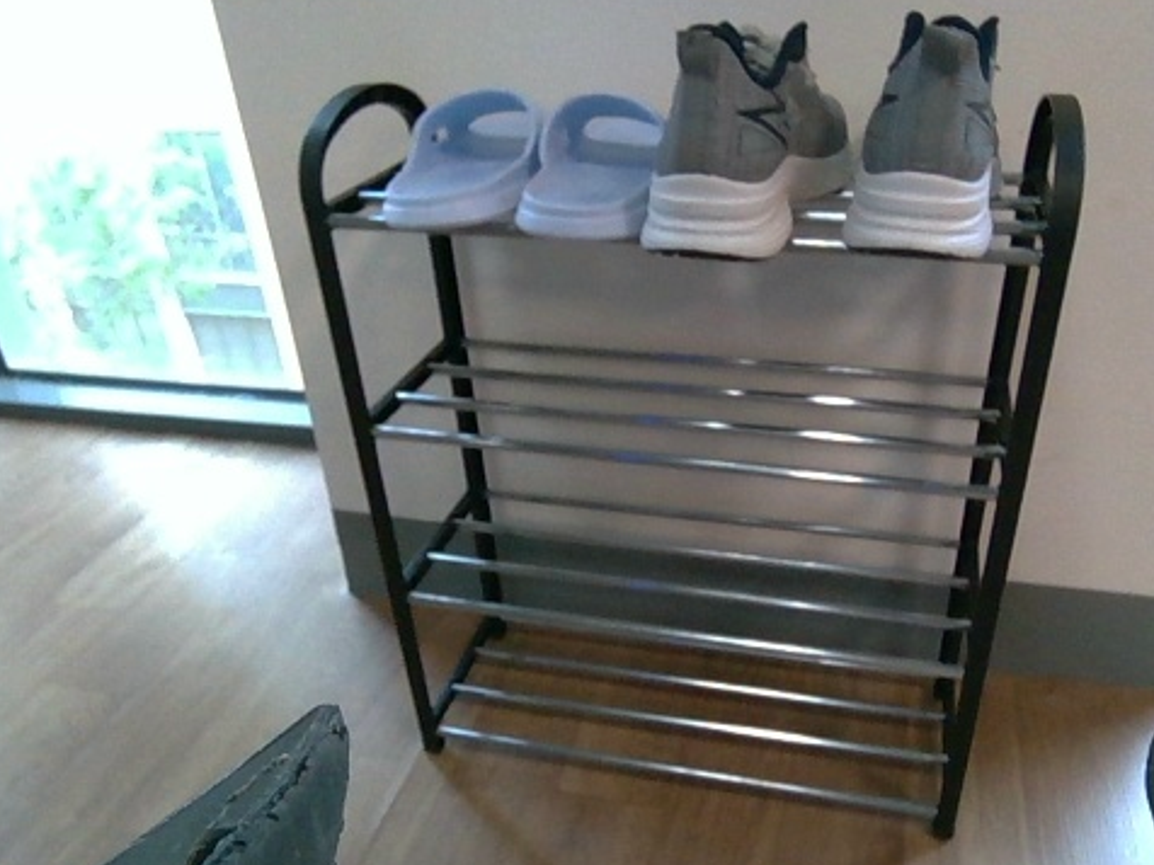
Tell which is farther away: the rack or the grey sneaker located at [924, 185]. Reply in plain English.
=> That's the rack.
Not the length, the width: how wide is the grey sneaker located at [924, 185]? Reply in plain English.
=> My estimate is 2.8 inches.
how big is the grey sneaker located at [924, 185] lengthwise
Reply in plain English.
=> It measures roughly 4.7 inches.
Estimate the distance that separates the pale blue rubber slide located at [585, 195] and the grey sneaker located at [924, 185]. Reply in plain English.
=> About 8.5 inches apart.
